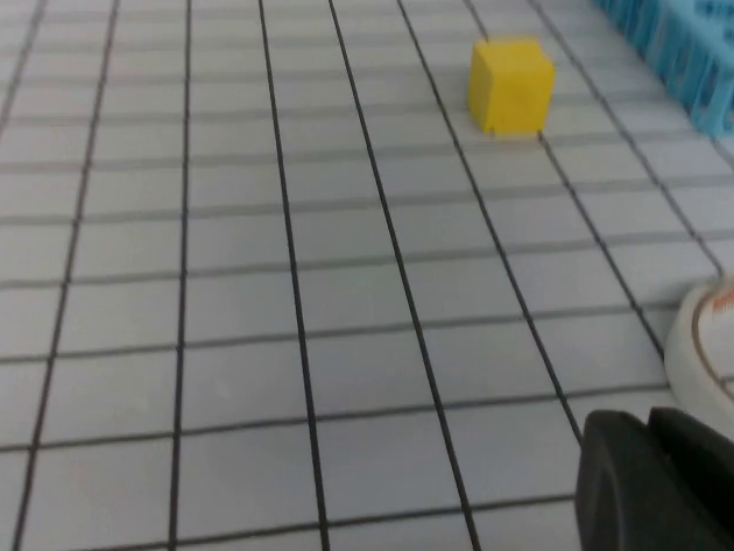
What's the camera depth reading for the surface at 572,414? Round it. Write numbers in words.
twenty-nine centimetres

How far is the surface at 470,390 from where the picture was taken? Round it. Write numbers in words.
twenty-nine centimetres

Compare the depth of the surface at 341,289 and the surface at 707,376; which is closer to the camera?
the surface at 707,376

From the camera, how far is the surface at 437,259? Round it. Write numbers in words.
thirty-five centimetres

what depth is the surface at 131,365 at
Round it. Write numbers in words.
twenty-nine centimetres

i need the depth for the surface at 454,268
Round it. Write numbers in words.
thirty-five centimetres

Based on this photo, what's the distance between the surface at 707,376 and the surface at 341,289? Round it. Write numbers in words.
sixteen centimetres

